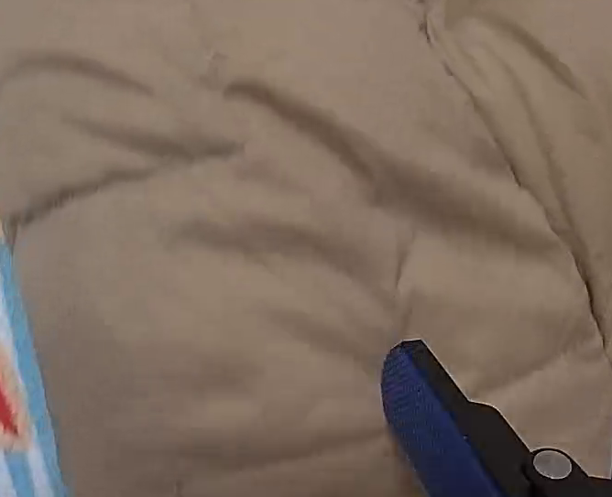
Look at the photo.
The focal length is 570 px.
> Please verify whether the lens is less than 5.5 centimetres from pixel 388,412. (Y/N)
N
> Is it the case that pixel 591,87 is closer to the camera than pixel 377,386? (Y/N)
N
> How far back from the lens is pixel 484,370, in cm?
Relative to the camera, pixel 484,370 sits at a depth of 12.7 centimetres.
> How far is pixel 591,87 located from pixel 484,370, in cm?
The estimated distance from pixel 484,370 to pixel 591,87 is 8.6 centimetres.
